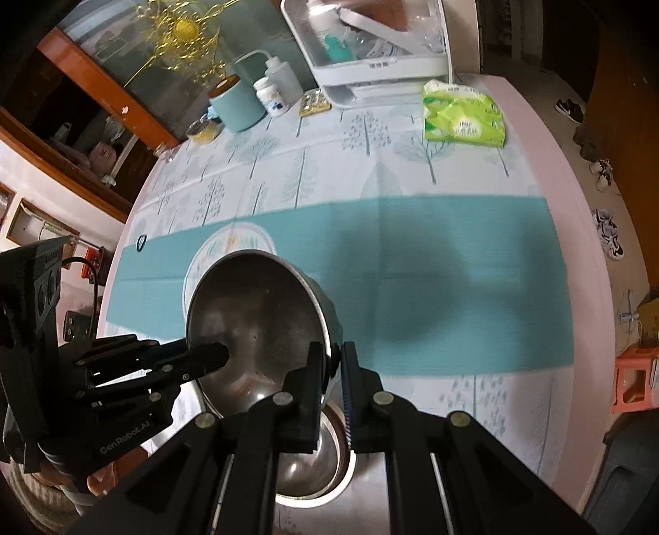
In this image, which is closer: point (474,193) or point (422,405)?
Point (422,405)
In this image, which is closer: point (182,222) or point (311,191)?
Point (311,191)
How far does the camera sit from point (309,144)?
About 16.1 in
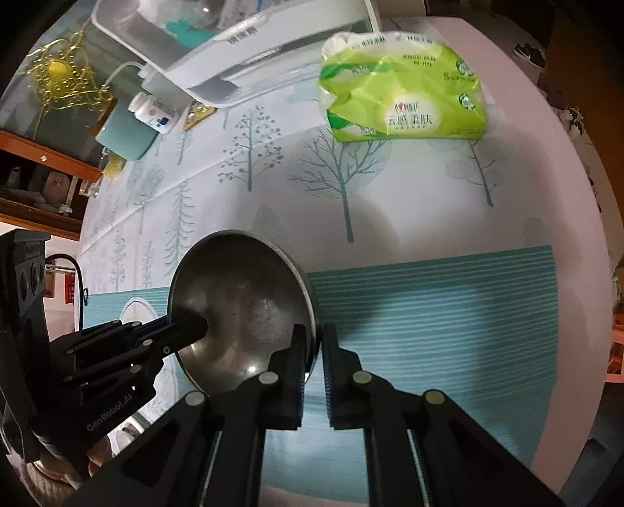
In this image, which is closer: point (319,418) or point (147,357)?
Point (147,357)
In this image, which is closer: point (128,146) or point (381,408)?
Point (381,408)
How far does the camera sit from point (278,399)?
About 2.8 in
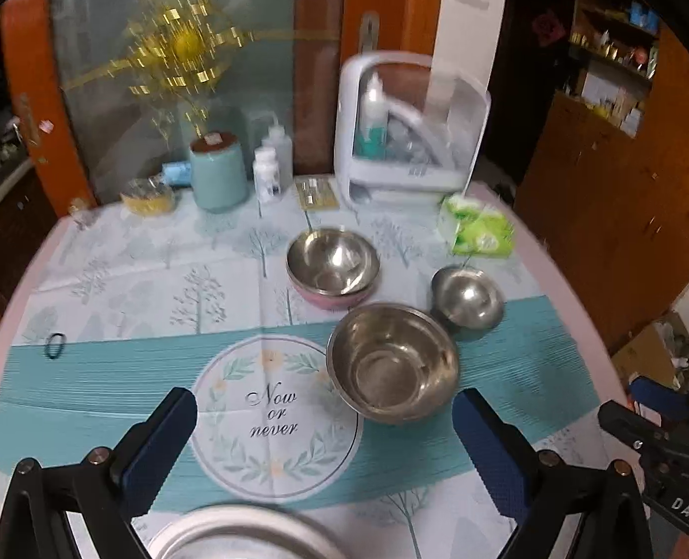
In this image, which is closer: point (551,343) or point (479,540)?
Point (479,540)
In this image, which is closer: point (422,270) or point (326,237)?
Point (326,237)
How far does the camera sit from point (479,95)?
About 17.2 in
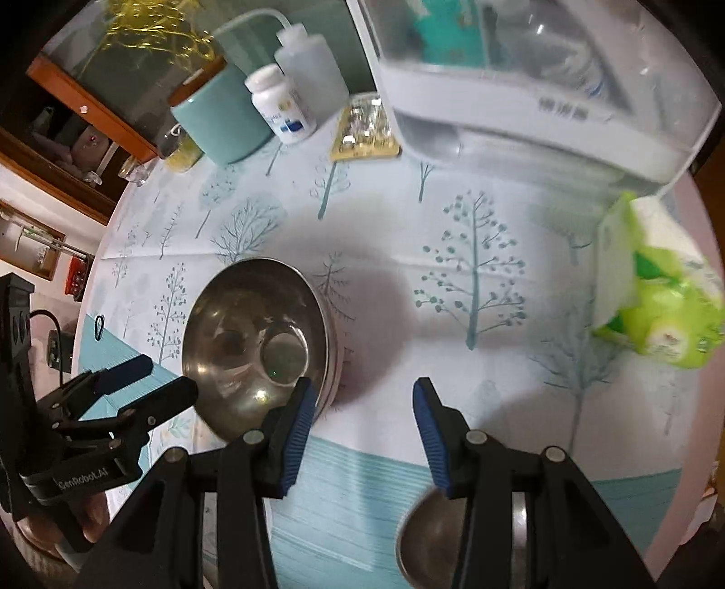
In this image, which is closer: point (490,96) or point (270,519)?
Point (490,96)
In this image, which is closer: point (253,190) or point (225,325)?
Point (225,325)
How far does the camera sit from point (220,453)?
About 2.6 in
